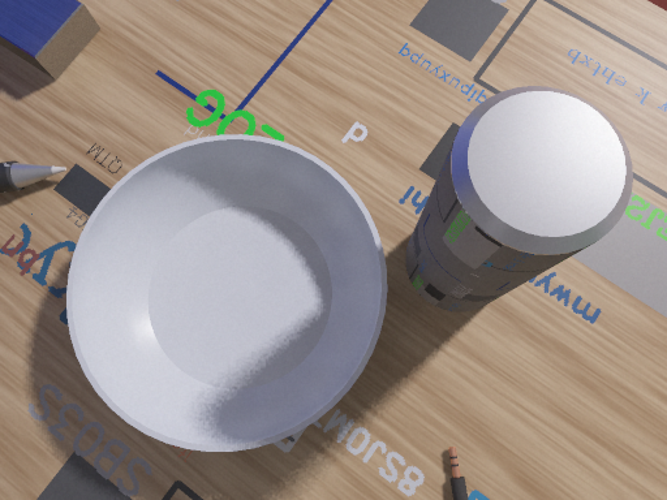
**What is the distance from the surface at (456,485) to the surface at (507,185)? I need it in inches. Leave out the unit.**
6

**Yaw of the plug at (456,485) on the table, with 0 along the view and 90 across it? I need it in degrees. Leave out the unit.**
3

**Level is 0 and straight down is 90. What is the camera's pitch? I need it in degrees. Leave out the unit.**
76

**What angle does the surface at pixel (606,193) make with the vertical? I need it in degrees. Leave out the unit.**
90

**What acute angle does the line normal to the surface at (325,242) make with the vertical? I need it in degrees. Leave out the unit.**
34

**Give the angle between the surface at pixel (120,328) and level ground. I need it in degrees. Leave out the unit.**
44

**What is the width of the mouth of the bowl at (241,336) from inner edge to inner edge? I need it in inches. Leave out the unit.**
6

